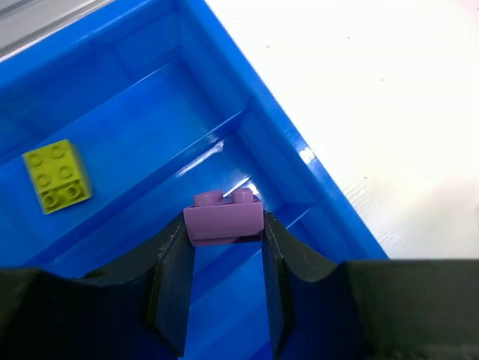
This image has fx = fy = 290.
**For the purple lego at (217,220), the stationary target, which direction must the yellow-green lego at (58,179) be moved horizontally in the image?**
right

**If the gripper moves 90 millimeters forward, will its fingertips undershoot the yellow-green lego at (58,179)? (Y/N)**
N

**Seen from the camera, does the yellow-green lego at (58,179) have to move closer or farther to get over to the purple lego at (217,220)?**
closer

